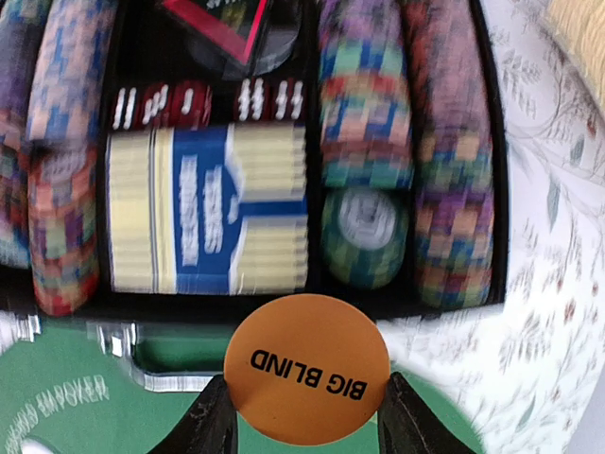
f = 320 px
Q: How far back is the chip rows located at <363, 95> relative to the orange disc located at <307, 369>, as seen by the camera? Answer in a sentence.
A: My estimate is 33 mm.
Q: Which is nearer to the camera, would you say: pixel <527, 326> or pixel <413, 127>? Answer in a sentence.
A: Pixel <413, 127> is nearer.
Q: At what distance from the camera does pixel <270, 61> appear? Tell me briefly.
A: Roughly 139 mm from the viewpoint.
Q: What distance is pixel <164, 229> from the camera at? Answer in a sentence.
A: The depth is 128 mm.
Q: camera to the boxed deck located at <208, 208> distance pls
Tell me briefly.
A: Depth: 129 mm.
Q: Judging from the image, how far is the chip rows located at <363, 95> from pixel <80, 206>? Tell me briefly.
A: 129 mm or so.
